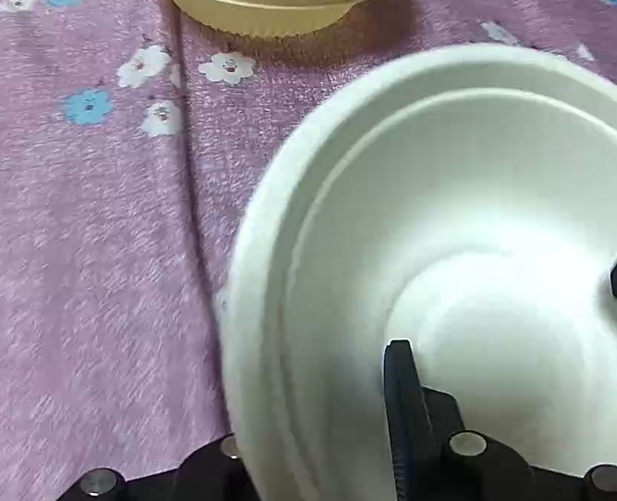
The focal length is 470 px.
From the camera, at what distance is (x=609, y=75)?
0.842ft

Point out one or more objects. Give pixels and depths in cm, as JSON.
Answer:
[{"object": "white bowl", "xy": [492, 270], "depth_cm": 14.3}]

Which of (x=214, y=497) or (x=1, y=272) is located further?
(x=1, y=272)

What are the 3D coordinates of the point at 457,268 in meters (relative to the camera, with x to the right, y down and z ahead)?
(0.047, 0.006, 0.141)

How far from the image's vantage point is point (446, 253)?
0.459ft

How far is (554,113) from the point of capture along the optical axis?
12.3 cm

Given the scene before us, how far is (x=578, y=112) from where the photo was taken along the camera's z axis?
0.12 m

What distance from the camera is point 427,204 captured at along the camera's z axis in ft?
0.43

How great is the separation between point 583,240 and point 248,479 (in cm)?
13.1

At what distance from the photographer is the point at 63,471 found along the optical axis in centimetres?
11.7

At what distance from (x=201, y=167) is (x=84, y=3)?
0.14 m

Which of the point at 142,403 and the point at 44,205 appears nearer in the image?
the point at 142,403

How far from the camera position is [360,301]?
0.12 metres

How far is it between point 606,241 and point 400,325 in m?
0.08

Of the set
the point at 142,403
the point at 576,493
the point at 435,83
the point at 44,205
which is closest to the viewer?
the point at 576,493

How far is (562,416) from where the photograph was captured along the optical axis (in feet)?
0.42

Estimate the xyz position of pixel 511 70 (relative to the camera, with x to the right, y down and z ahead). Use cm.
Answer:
(5.7, -5.1, 11.6)

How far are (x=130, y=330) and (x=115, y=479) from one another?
7.6 centimetres
